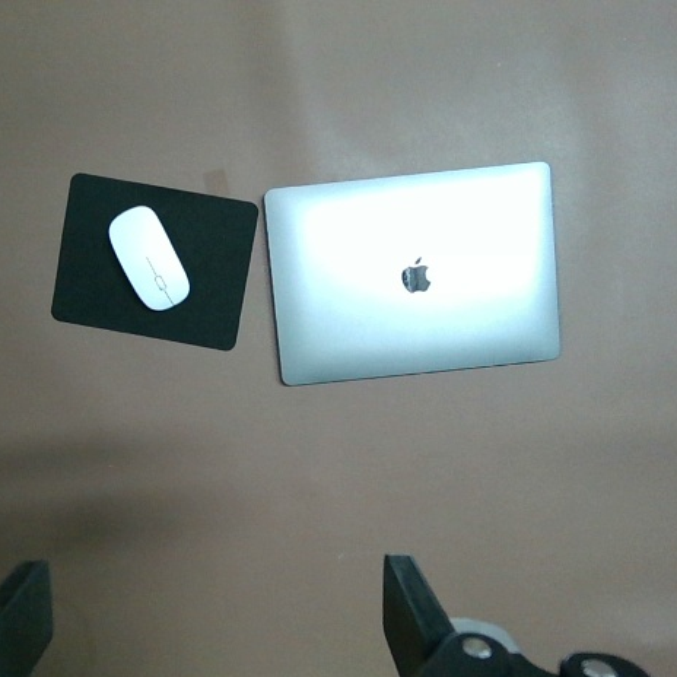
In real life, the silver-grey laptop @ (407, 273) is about 30.2 centimeters long.
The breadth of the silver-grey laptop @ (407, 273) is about 21.0 centimeters.
